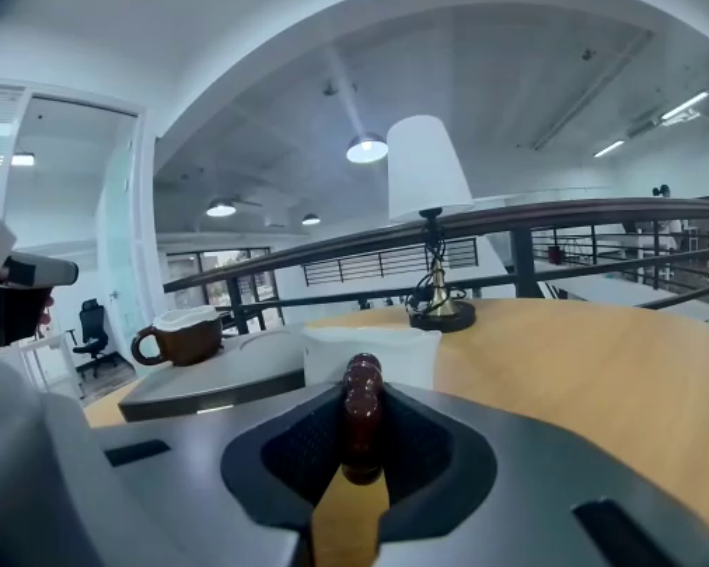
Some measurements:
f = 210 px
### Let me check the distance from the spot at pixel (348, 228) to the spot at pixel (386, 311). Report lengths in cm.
About 579.6 cm.

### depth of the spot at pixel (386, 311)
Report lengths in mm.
542 mm from the camera.

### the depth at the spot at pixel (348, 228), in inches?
Approximately 239.6 in.

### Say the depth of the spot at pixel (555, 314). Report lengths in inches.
11.5 in or so.

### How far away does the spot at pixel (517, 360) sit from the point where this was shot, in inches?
Depth: 8.2 in.

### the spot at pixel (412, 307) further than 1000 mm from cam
no

